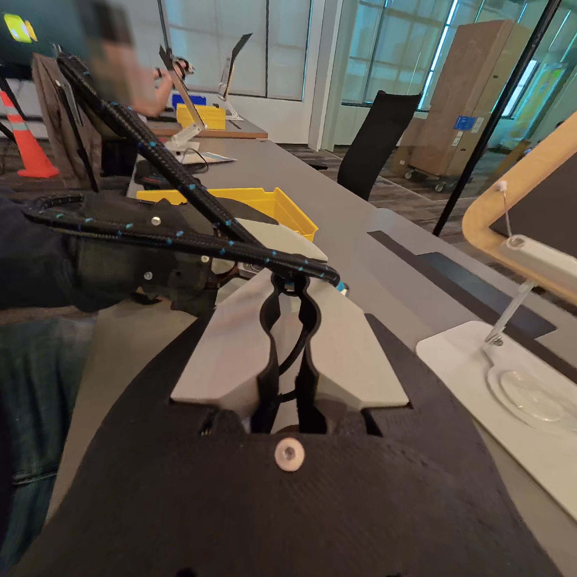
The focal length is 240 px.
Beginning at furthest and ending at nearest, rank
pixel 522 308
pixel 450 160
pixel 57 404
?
pixel 450 160 > pixel 522 308 > pixel 57 404

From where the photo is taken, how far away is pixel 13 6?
206.0 centimetres

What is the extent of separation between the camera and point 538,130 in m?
4.061

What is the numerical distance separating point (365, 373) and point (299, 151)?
17.335 feet

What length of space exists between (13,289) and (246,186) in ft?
2.413

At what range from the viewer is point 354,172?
1.223m

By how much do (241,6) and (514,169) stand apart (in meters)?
5.338

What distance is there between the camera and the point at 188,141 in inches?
53.99

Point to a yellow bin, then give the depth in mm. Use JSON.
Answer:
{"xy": [281, 206], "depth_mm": 526}

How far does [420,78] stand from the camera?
4818 millimetres

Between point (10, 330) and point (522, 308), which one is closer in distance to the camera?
point (10, 330)

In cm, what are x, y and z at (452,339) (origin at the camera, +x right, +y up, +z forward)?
(24.8, -7.6, 36.5)

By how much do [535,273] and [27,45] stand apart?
3.940 meters

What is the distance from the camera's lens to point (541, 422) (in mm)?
271

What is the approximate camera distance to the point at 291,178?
0.984m

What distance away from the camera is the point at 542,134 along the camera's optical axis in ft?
13.256

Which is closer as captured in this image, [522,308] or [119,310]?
[119,310]

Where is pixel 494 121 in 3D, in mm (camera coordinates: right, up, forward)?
(1147, 928, 1348)

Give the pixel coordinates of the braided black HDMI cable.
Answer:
(175, 240)
